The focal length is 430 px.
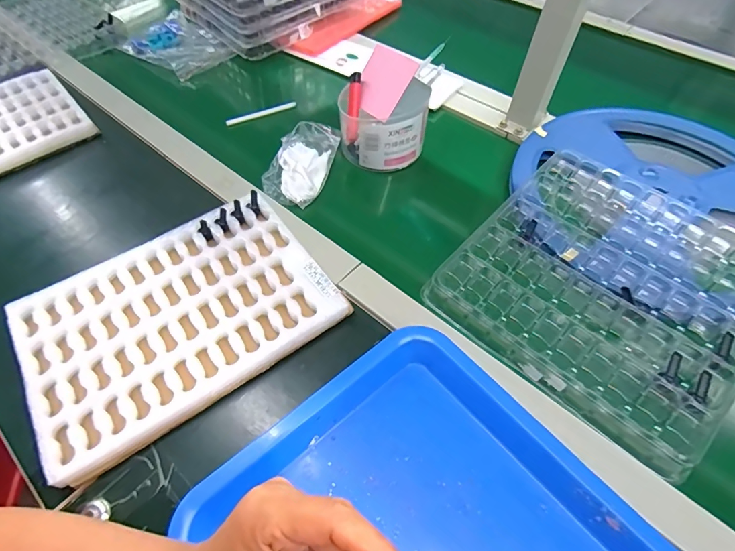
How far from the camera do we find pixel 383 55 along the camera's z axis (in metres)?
0.528

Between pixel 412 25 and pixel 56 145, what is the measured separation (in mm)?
650

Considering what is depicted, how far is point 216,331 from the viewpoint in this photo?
0.388m

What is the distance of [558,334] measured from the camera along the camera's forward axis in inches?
15.54

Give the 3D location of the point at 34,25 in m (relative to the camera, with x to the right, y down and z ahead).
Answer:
(-0.574, -0.430, 0.710)

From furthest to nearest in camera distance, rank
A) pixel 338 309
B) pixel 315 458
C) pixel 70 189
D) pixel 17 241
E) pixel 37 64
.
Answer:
pixel 37 64 → pixel 70 189 → pixel 17 241 → pixel 338 309 → pixel 315 458

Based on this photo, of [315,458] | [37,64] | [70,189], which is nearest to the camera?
[315,458]

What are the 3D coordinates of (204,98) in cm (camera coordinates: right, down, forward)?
(-28.4, -30.8, 73.4)

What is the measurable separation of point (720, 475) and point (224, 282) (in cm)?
91.4

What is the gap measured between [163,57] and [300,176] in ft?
1.291

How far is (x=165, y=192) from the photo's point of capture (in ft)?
1.736

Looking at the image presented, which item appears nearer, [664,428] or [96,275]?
[664,428]

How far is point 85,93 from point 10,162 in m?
0.146

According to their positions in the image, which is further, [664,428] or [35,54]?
[35,54]

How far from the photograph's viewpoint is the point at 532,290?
430mm

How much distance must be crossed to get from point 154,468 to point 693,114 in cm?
129.9

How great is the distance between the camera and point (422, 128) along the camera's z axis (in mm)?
538

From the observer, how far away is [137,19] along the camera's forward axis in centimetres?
95.2

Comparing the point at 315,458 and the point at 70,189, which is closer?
the point at 315,458

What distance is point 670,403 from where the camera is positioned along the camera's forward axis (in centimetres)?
36.5

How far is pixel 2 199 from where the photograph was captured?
1.689 ft

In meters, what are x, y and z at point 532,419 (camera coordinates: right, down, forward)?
(0.130, 0.115, 0.349)

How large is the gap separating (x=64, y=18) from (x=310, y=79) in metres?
0.448
